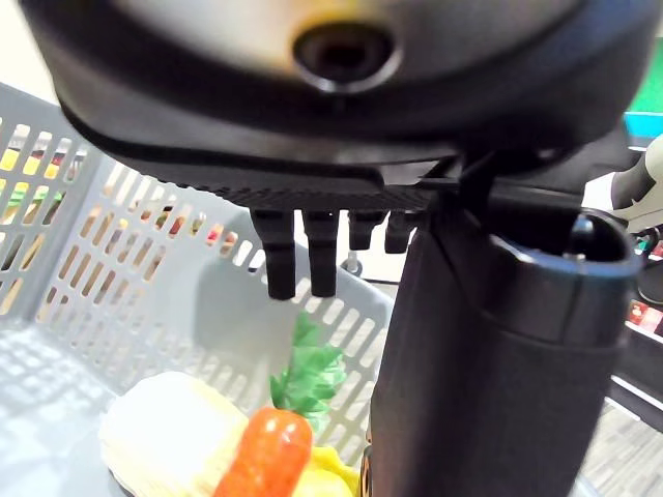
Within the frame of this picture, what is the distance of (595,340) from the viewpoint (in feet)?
0.178

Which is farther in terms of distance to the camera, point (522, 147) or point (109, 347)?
point (109, 347)

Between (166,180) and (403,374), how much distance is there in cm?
7.2

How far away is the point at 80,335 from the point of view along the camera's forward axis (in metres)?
0.249

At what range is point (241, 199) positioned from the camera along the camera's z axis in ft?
0.275

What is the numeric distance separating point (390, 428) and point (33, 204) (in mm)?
284

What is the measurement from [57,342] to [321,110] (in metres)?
0.318

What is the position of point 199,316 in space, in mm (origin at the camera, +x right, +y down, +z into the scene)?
(-109, 37, 234)

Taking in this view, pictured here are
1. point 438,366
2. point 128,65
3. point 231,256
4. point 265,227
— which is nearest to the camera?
point 128,65

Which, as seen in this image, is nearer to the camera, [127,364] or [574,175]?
[574,175]

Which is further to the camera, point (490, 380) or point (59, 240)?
point (59, 240)

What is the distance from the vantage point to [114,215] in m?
0.244

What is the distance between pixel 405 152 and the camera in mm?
54

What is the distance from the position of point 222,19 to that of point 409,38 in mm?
23

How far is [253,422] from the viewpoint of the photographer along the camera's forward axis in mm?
164

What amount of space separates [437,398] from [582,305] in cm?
3.1

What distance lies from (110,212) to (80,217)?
2.8cm

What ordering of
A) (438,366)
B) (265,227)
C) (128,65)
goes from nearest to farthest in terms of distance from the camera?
1. (128,65)
2. (438,366)
3. (265,227)

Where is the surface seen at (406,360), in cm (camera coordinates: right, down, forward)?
(1.6, 2.4, 8.0)

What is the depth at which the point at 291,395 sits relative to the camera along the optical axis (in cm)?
20.6

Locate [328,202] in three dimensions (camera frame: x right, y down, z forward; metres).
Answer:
(-0.004, -0.017, 0.084)

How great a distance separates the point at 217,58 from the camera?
0.137 feet

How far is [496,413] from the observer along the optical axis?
2.34 inches
